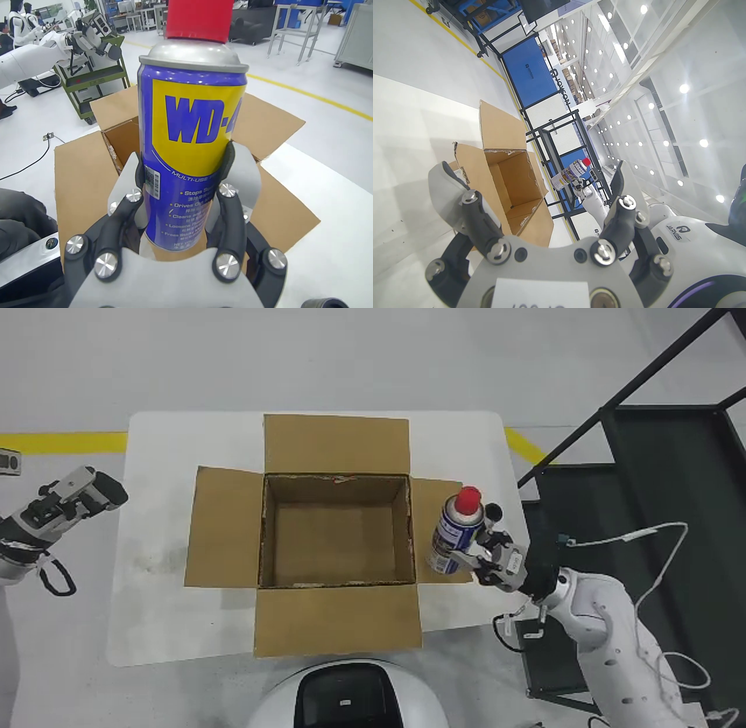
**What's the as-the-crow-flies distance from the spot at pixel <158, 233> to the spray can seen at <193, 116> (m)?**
0.099

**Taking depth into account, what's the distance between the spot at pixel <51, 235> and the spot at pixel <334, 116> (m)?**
2.531

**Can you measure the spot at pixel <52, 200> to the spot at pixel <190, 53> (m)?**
1.436

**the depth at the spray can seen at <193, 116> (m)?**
0.081

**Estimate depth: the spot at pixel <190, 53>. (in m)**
0.074

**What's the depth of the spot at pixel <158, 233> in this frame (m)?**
0.128

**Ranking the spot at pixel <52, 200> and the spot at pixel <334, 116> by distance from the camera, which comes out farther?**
spot at pixel <334, 116>

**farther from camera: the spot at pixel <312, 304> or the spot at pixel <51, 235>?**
spot at pixel <51, 235>

